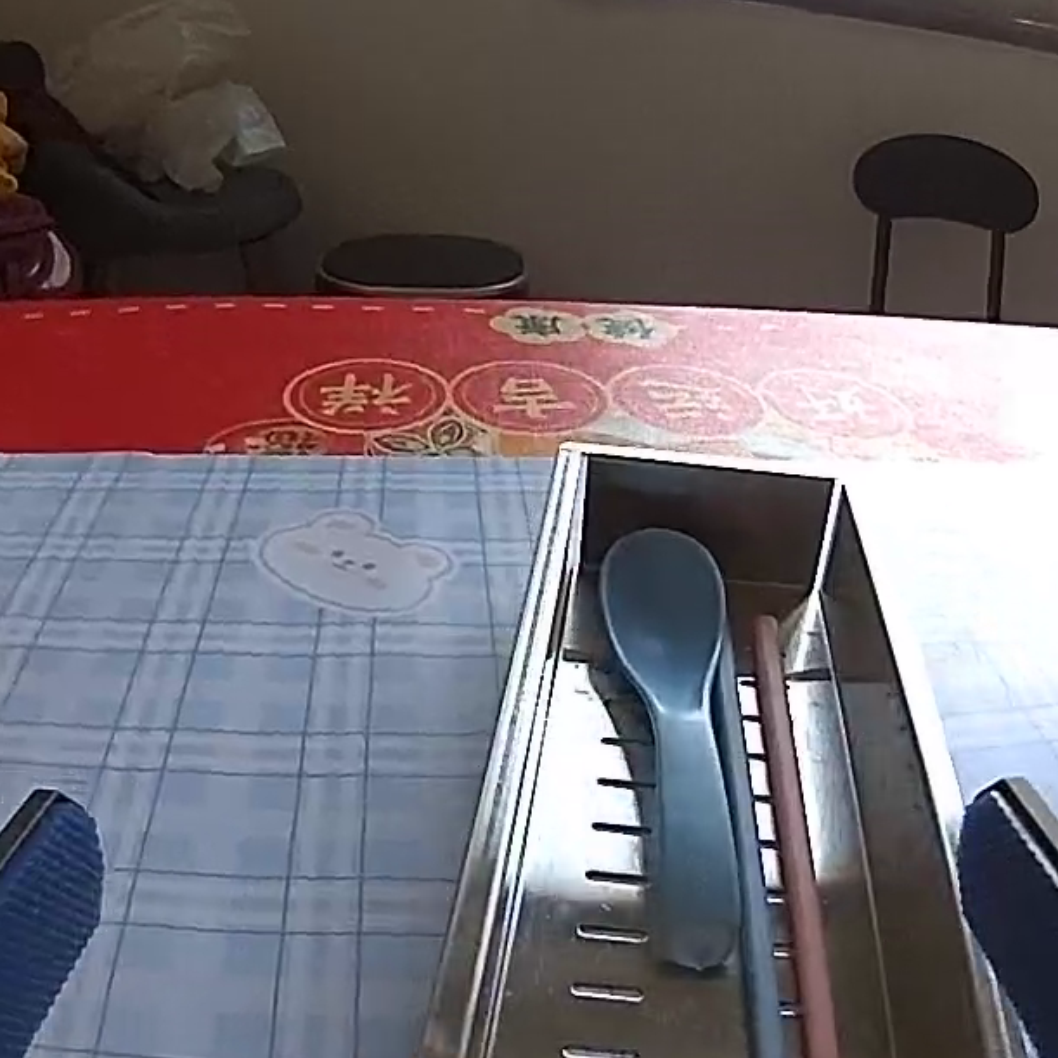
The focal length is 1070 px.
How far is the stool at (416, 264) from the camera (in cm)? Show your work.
True size ≈ 22.4 cm
Edge pixels: (321, 262), (524, 268)
Size in pixels = √((524 − 321)² + (268 − 262)²) = 203 px
Depth = focal length × true size ÷ size in pixels = 1070 × 22.4 ÷ 203 = 118.1 cm
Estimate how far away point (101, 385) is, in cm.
46.4
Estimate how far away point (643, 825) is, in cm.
24.1
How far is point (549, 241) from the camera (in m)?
1.29
